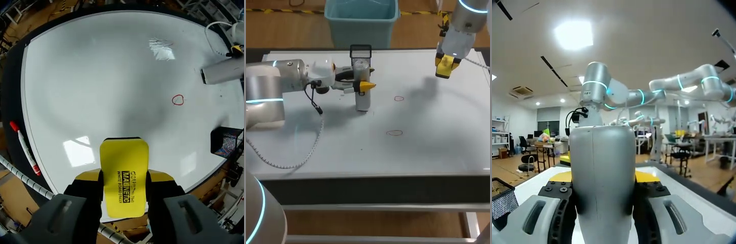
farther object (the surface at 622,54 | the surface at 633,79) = surface at 633,79
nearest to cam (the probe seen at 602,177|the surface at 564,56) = probe seen at 602,177
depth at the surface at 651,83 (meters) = 0.67
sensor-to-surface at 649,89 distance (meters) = 3.77
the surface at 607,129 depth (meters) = 0.07
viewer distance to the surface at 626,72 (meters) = 2.80
